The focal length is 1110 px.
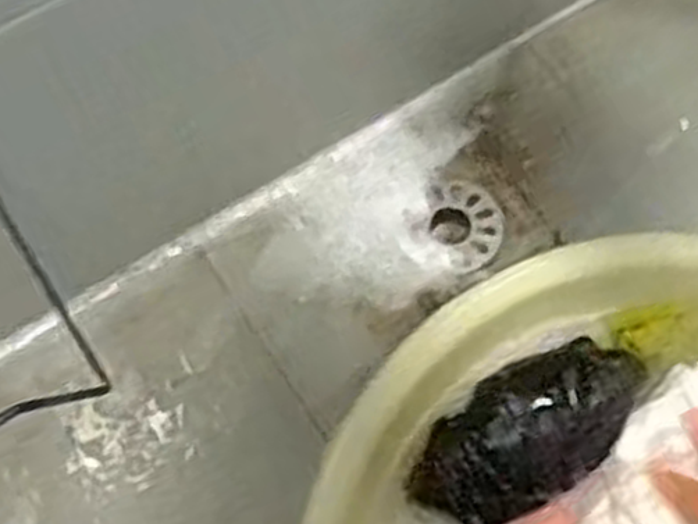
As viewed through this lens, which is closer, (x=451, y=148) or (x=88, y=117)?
(x=88, y=117)

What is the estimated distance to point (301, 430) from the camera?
0.745 meters

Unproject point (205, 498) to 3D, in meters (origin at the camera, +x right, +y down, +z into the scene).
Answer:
(-0.092, 0.152, 0.730)

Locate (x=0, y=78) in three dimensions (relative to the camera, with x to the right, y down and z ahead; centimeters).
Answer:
(-18.3, -9.7, 59.1)

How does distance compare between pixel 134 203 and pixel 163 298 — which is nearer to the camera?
pixel 134 203

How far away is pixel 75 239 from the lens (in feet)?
2.122

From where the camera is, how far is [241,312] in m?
0.757

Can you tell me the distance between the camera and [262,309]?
0.758 m

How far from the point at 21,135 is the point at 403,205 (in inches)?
11.09

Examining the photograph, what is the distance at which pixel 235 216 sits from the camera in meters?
0.775

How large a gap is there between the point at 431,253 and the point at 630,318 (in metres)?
0.191

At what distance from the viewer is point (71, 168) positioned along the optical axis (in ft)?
2.059

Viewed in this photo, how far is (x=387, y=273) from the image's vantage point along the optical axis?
76.5 centimetres

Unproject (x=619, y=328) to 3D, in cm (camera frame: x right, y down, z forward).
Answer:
(15.3, 3.8, 62.0)

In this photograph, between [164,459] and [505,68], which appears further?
[505,68]

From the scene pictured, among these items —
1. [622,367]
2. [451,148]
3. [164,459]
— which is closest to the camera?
[622,367]

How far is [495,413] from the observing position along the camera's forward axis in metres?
0.603

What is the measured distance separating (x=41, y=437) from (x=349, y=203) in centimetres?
25.4

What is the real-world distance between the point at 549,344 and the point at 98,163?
0.276m

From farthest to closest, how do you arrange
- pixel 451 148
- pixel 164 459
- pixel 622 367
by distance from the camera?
pixel 451 148 > pixel 164 459 > pixel 622 367

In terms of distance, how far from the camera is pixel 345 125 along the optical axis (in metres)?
0.735

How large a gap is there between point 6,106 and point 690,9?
1.795 feet

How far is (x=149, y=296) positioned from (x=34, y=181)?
6.03 inches
